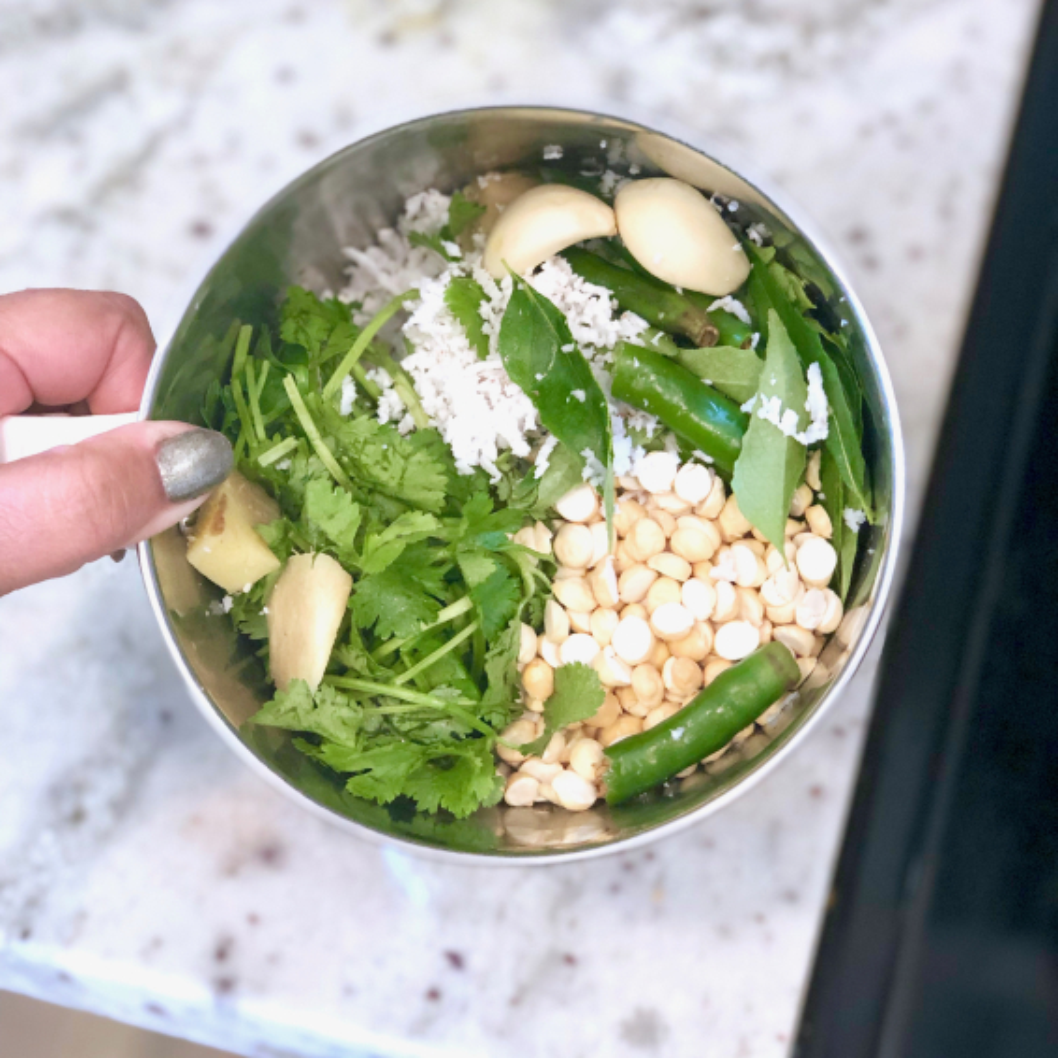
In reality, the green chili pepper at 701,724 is 1 cm wide.
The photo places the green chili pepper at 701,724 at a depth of 26 cm.
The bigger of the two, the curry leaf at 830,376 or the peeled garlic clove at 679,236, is the curry leaf.
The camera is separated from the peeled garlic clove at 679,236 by 26 cm.
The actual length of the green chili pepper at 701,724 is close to 4 cm.
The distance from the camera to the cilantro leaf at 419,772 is 26 cm.
